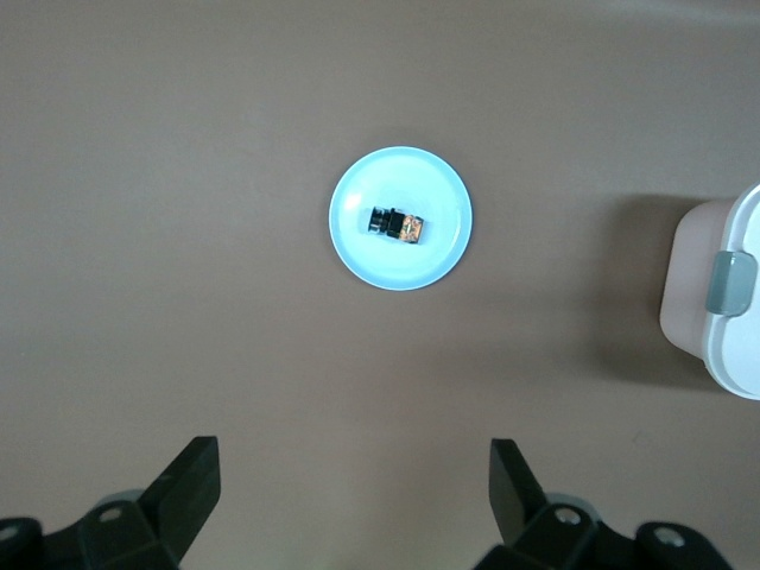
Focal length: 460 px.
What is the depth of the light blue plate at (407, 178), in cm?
59.5
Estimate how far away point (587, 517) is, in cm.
10.5
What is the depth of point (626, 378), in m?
0.64
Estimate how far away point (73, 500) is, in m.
0.68
